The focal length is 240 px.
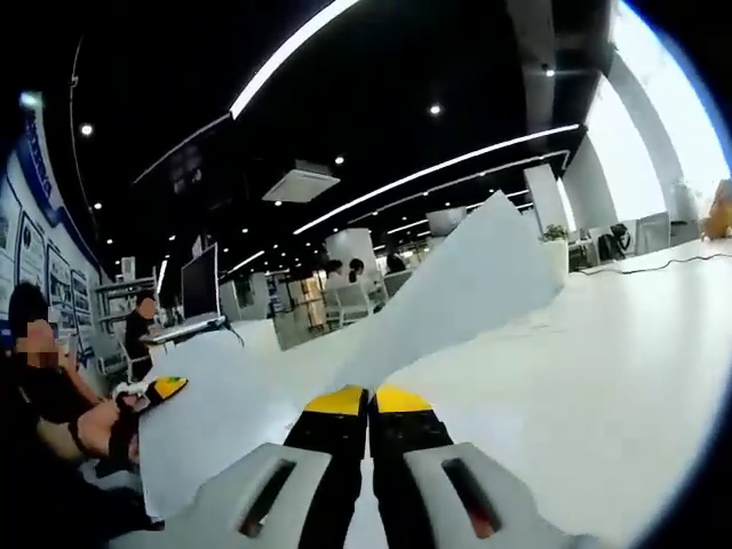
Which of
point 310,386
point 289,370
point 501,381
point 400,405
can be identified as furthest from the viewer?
point 289,370

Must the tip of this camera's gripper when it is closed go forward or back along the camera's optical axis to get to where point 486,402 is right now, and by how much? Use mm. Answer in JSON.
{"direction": "forward", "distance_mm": 90}

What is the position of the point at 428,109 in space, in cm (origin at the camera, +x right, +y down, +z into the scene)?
(79.4, -217.1, 247.8)

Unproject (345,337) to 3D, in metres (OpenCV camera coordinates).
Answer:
(-0.064, 0.186, 0.727)

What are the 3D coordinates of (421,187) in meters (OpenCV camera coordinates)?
(1.229, -2.035, 5.044)

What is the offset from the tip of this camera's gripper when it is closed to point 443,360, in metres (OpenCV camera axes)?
(0.117, 0.084, 0.246)

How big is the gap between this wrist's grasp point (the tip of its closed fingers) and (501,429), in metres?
0.15

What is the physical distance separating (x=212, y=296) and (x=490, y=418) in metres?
0.77

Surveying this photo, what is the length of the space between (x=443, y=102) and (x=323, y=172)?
1948 mm

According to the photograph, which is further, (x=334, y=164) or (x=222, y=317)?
(x=334, y=164)

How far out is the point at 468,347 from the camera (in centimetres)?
39.9

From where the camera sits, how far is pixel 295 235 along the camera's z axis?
17.197ft

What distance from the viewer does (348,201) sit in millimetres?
4706

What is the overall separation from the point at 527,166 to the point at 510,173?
541 millimetres

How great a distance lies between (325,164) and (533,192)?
175.21 inches

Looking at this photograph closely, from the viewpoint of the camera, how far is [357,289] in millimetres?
3002

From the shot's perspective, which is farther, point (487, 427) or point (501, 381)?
point (501, 381)

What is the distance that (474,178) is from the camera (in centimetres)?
486.6

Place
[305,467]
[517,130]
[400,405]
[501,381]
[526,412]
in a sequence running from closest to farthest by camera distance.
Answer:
[305,467]
[400,405]
[526,412]
[501,381]
[517,130]

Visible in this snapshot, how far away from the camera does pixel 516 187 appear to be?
4.81 metres

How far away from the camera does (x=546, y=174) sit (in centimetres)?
398.7

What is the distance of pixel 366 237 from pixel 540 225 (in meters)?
4.01

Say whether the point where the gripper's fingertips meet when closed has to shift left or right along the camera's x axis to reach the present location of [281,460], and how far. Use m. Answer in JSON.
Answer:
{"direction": "left", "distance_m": 0.036}

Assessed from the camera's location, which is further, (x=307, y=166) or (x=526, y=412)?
(x=307, y=166)

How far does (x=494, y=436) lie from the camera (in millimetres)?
158

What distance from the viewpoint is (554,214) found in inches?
158.16

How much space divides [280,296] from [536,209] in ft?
19.79
